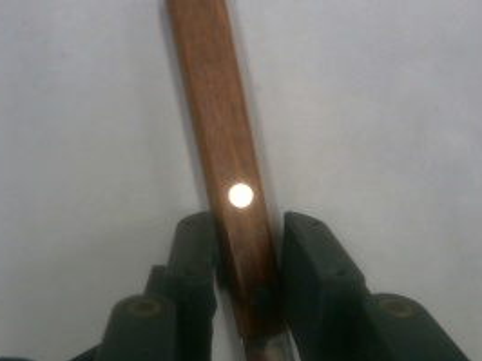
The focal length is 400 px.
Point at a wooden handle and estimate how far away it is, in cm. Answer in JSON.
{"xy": [214, 118], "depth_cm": 8.8}
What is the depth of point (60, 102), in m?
0.11
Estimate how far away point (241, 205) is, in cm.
8.9
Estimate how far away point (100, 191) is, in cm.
11.1
